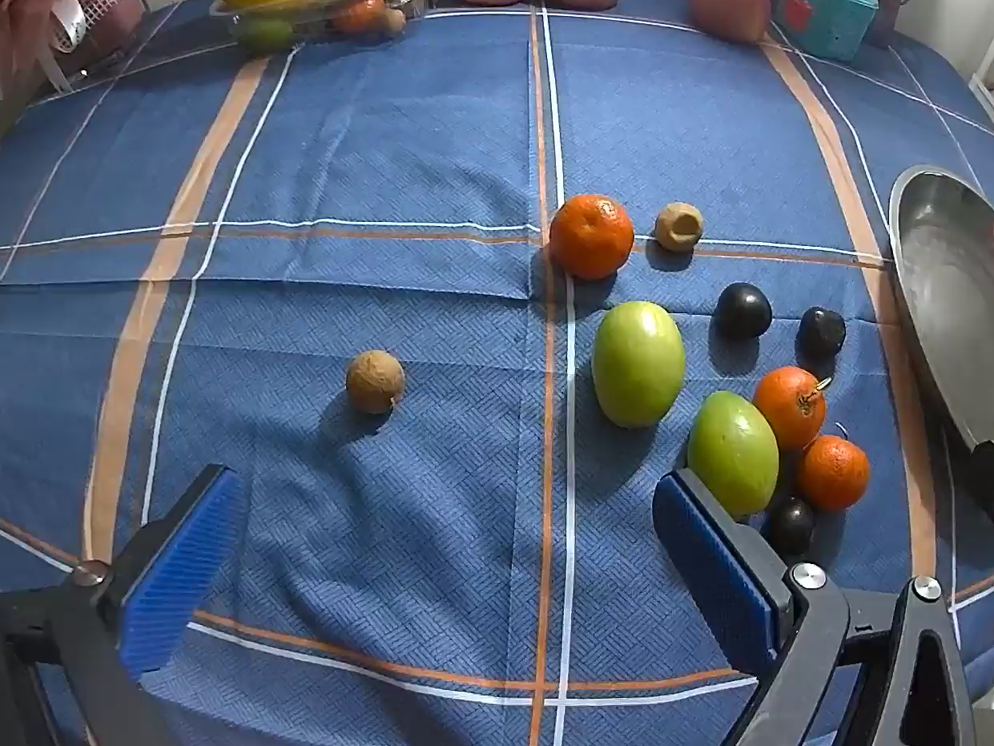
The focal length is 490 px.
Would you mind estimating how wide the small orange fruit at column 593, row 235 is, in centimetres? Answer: 3.7
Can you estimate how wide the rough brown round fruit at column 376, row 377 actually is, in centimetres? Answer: 2.4
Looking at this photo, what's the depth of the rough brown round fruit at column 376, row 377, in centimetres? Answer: 19.2
